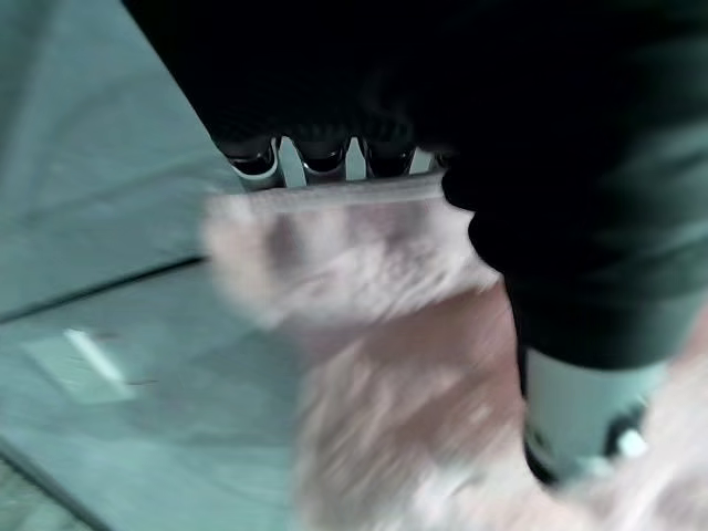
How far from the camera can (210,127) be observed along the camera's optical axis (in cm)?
8.7

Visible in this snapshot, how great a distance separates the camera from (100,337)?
0.38 m

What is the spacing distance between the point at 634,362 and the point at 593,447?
0.04 metres

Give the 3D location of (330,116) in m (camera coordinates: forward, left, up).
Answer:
(0.075, 0.007, 0.036)

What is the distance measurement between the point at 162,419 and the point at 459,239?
0.47 meters

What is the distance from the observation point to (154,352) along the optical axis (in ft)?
1.24

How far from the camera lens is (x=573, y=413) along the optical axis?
3.73 inches

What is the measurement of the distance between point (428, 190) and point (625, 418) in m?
0.10

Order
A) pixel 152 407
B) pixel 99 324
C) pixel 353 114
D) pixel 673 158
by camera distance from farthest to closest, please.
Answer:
pixel 152 407 → pixel 99 324 → pixel 353 114 → pixel 673 158

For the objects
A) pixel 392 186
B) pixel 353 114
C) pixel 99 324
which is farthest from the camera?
pixel 99 324

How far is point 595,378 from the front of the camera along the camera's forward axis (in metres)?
0.09

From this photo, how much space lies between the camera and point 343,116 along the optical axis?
7.4 centimetres

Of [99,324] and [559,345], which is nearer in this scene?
[559,345]

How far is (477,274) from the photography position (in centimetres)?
16.9

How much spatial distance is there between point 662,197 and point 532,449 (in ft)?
0.29

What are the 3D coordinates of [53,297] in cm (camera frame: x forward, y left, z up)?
(36.2, 32.1, -1.2)

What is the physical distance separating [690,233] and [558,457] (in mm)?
79

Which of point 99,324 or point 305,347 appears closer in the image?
point 305,347

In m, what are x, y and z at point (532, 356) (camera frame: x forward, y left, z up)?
(0.095, -0.047, -0.019)

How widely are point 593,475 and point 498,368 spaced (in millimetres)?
81

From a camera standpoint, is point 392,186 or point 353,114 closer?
point 353,114

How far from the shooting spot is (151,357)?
0.39m

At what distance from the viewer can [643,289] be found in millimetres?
66
